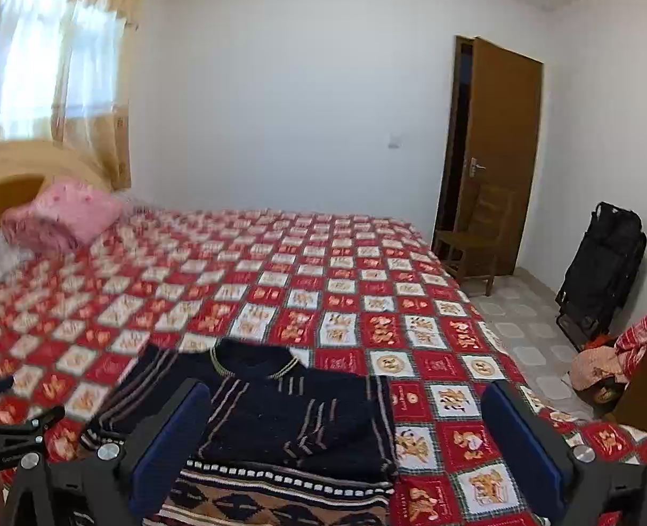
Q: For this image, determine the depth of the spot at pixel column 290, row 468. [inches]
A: 14.3
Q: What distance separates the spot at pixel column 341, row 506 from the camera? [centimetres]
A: 32.2
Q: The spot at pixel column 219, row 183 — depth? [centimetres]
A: 242.4
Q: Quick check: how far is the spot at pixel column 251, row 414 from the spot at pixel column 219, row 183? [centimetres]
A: 227.0
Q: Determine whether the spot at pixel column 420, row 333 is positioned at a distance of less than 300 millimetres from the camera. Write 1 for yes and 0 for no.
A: 0
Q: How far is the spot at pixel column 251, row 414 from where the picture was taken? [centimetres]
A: 43.6
